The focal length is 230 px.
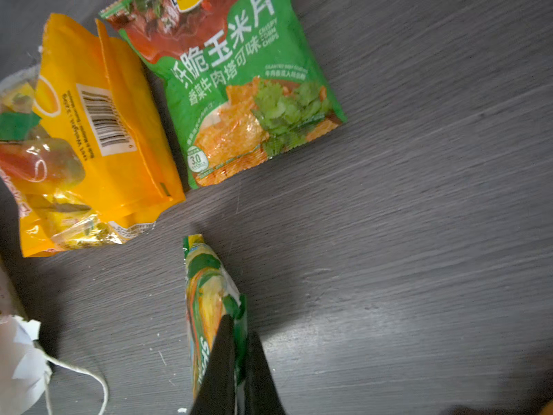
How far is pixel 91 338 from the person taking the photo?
9.99 inches

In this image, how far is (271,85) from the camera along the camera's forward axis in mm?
146

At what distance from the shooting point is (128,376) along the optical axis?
0.25 m

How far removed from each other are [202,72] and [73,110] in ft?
0.29

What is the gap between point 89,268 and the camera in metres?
0.24

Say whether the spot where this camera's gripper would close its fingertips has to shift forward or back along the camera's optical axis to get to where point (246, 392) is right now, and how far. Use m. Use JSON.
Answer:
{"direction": "back", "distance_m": 0.030}

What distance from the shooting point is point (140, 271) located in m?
0.23

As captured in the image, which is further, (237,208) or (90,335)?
(90,335)

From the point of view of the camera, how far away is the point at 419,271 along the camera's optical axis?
0.17m

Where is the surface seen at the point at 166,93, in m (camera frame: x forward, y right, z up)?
(0.182, -0.091, 0.088)

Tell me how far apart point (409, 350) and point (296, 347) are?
8.5 centimetres

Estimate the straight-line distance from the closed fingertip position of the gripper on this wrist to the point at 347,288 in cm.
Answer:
11.4

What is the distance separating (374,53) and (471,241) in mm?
132

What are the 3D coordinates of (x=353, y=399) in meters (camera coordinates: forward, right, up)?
(0.197, 0.062, -0.148)

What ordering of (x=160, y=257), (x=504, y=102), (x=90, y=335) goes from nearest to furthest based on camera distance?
(x=504, y=102) → (x=160, y=257) → (x=90, y=335)

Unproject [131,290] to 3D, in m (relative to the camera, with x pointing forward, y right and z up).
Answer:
(0.231, -0.156, -0.083)

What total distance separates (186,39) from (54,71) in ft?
0.29

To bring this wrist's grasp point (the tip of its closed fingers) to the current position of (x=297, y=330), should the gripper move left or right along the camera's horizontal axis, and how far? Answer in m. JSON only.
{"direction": "right", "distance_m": 0.028}

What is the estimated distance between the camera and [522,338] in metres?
0.17

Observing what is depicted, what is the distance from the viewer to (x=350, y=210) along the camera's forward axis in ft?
0.58

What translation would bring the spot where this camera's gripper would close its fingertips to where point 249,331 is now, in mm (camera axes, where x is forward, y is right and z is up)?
(115, -14, -54)

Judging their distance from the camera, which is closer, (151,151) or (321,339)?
(151,151)

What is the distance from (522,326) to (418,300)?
2.28 inches

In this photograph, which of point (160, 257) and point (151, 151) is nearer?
point (151, 151)

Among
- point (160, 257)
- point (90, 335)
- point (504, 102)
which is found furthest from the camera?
point (90, 335)

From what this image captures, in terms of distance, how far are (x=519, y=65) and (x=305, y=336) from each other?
0.22 metres

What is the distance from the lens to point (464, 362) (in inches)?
6.97
